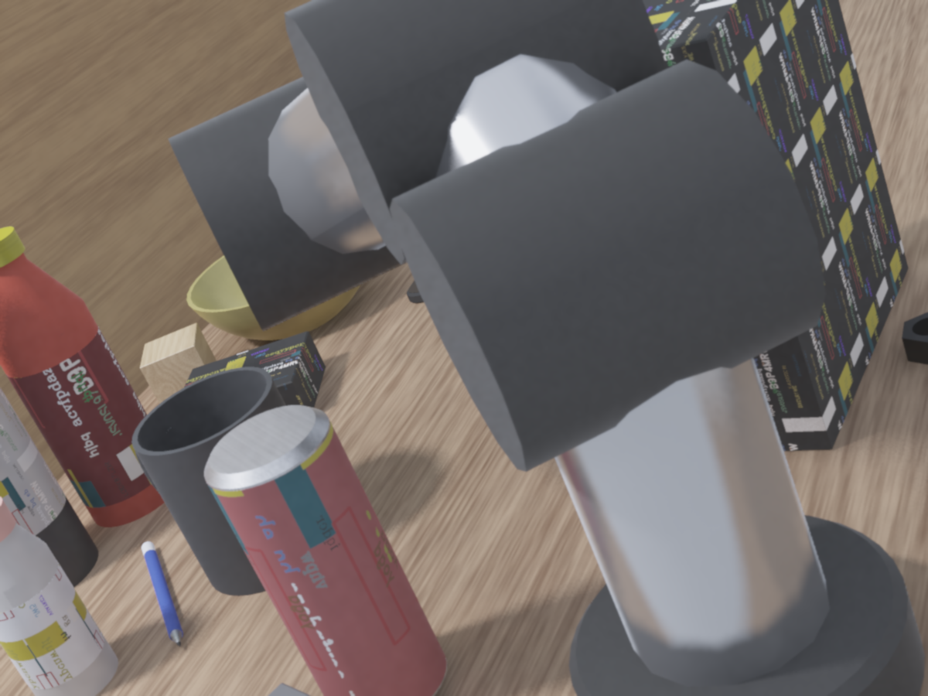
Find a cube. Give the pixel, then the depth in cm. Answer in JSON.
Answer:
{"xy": [174, 359], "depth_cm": 92.5}

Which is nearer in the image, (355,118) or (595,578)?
(355,118)

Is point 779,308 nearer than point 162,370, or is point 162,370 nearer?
point 779,308

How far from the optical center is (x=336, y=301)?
0.952 meters

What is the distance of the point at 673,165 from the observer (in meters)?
0.401

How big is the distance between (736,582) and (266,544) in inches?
7.15

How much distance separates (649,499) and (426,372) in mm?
420

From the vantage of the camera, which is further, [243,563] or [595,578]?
[243,563]

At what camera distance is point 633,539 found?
0.451 m

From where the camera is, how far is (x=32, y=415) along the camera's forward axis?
0.801m

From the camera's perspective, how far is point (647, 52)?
1.489 feet

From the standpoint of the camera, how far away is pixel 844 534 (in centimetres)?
51.8

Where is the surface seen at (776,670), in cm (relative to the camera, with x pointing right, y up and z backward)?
(10.6, -10.9, -47.0)

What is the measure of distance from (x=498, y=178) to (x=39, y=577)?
1.175 feet

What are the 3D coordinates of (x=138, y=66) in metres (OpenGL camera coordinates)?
(-0.335, 0.289, -1.427)

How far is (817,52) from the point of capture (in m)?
0.647

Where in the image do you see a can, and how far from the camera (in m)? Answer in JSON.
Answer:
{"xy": [324, 556], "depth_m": 0.534}

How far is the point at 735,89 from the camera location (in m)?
0.563

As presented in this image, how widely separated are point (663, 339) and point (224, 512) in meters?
0.211
